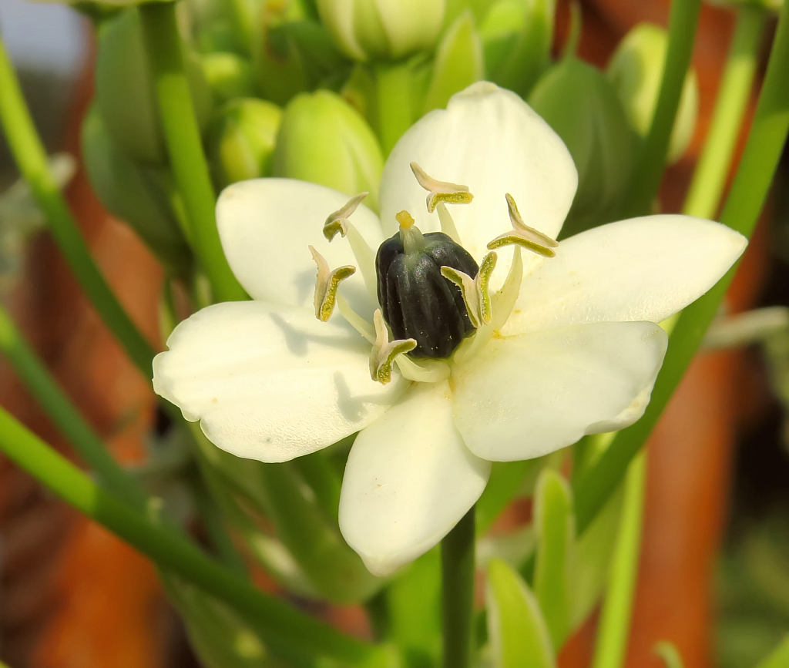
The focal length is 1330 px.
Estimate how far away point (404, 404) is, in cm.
8.2
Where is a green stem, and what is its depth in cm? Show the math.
Position in the image: (726, 115)
Endpoints: (698, 216), (757, 8)
Span in pixels = sqrt((757 - 698)^2 + (216 - 8)^2) = 216 px
Real span: about 1.7 cm
Depth = focal length * real span / span in pixels = 1330 * 1.7 / 216 = 10.5 cm
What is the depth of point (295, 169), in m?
0.10
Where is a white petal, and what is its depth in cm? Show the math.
Position in the image: (270, 379)
Endpoints: (154, 360), (397, 396)
Span in pixels = sqrt((397 - 154)^2 + (396 - 360)^2) = 246 px
Real span: about 1.5 cm
Depth = focal length * real span / span in pixels = 1330 * 1.5 / 246 = 8.1 cm
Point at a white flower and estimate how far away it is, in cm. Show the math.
Position in the image: (490, 380)
Endpoints: (177, 404), (736, 234)
Span in pixels = sqrt((736 - 177)^2 + (404 - 234)^2) = 584 px
Real span: about 3.5 cm
Depth = focal length * real span / span in pixels = 1330 * 3.5 / 584 = 8.0 cm
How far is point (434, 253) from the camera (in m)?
0.08
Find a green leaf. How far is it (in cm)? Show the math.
Position in the image: (555, 553)
Endpoints: (550, 469), (558, 649)
Span in pixels = sqrt((558 - 550)^2 + (649 - 469)^2) = 180 px
Real span: about 1.3 cm
Depth = focal length * real span / span in pixels = 1330 * 1.3 / 180 = 9.6 cm
